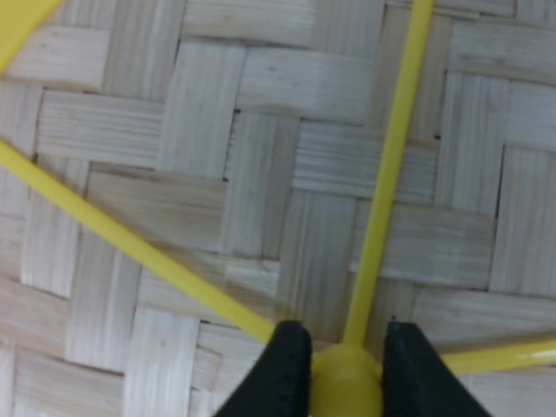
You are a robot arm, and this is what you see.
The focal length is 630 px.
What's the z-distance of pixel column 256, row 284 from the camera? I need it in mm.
117 mm
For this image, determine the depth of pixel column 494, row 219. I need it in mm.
114 mm
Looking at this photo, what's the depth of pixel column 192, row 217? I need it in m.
0.120 m
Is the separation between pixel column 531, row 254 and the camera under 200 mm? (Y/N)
Y
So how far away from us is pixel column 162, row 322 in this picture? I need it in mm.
121 mm
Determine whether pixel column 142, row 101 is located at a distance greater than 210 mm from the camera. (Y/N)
N
